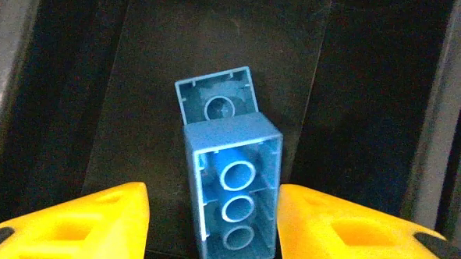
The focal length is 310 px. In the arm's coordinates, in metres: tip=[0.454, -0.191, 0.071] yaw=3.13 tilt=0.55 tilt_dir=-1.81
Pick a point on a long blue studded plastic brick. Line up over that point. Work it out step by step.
Long blue studded plastic brick: at (232, 204)
Where the gripper would land: (206, 184)
Offset right in the picture ~ 0.011 m
Offset up in the picture ~ -0.010 m
Picture right, in the arm's axes = (cos(yaw), sin(yaw)) = (cos(3.13), sin(3.13)) = (-1.000, 0.012)
Picture up, in the arm's axes = (-sin(yaw), cos(yaw)) = (-0.012, -1.000)
Move = offset right * picture right + offset up * picture up = 0.011 * (-1.000, 0.012) + (-0.010) * (-0.012, -1.000) = (-0.011, 0.010) m
Target = tip + move = (0.454, -0.191) + (-0.011, 0.010) = (0.443, -0.181) m
Length of the move = sqrt((-0.011)**2 + 0.010**2) = 0.015 m
Lined up to begin with (within 0.02 m)? 0.015 < 0.02, so yes
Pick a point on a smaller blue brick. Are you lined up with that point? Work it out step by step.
Smaller blue brick: at (215, 94)
Where the gripper would land: (206, 184)
Offset right in the picture ~ 0.005 m
Offset up in the picture ~ 0.034 m
Picture right, in the arm's axes = (cos(yaw), sin(yaw)) = (cos(3.13), sin(3.13)) = (-1.000, 0.012)
Picture up, in the arm's axes = (-sin(yaw), cos(yaw)) = (-0.012, -1.000)
Move = offset right * picture right + offset up * picture up = 0.005 * (-1.000, 0.012) + 0.034 * (-0.012, -1.000) = (-0.005, -0.034) m
Target = tip + move = (0.454, -0.191) + (-0.005, -0.034) = (0.449, -0.225) m
Length of the move = sqrt((-0.005)**2 + (-0.034)**2) = 0.034 m
Lined up (within 0.02 m)? 0.034 >= 0.02, so no
